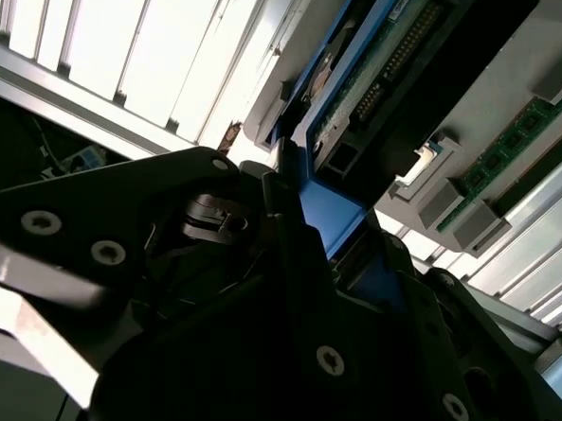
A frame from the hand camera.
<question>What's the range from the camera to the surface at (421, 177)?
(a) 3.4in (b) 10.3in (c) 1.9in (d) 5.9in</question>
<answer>b</answer>
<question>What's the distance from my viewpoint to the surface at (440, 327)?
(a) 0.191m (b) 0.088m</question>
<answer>b</answer>
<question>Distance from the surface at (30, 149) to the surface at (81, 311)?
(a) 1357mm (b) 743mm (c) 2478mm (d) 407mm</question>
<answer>a</answer>
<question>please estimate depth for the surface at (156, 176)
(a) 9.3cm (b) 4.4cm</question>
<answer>a</answer>
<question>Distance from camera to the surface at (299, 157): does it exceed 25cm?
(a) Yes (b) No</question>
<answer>b</answer>
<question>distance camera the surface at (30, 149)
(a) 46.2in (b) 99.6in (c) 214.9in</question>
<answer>a</answer>
